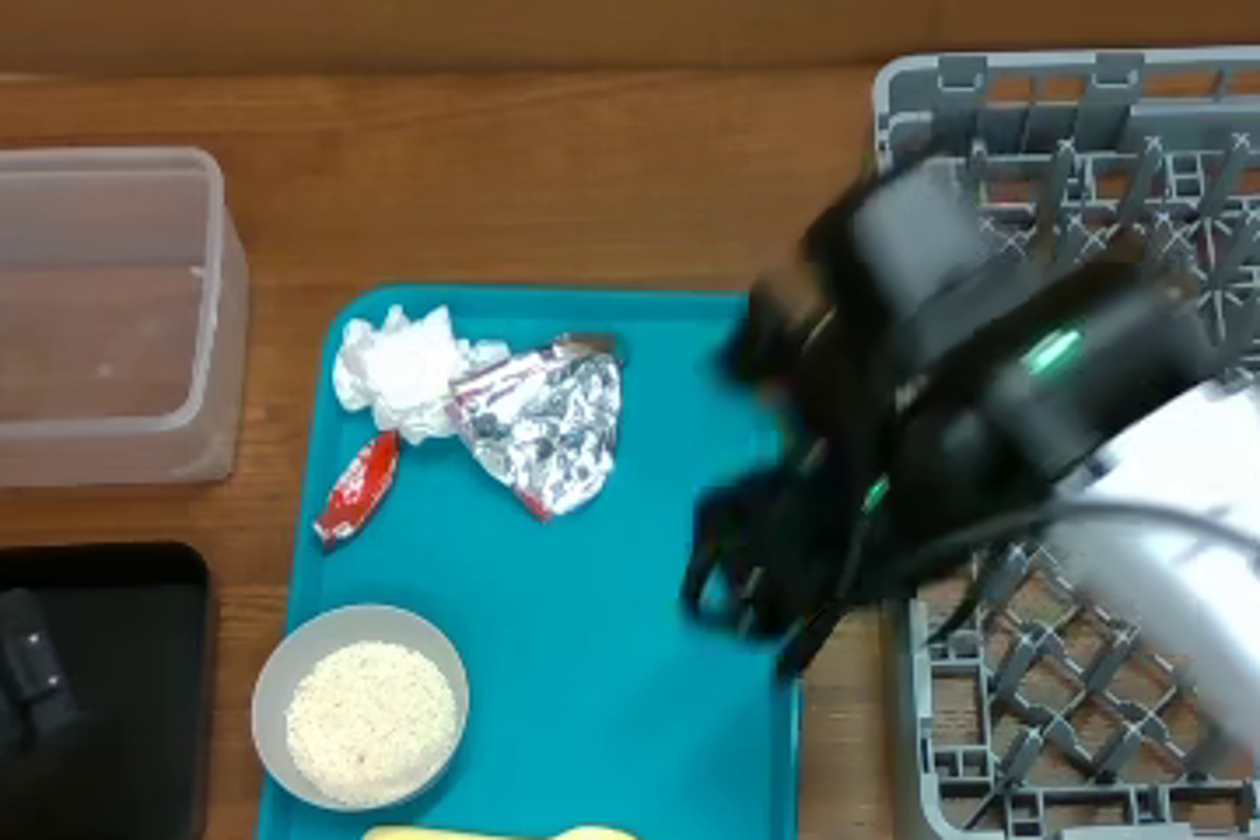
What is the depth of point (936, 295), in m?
0.556
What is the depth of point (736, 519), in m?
0.642
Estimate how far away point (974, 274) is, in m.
0.559
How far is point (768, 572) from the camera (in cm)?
65.5
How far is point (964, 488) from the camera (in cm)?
50.7
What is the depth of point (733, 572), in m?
0.647
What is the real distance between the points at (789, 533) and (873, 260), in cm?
12.8
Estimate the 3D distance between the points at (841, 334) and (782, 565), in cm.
9.9
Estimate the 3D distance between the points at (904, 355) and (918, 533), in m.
0.083
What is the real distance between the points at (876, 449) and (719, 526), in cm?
7.8
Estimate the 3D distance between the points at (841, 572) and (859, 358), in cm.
9.9
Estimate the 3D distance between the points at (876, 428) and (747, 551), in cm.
7.7
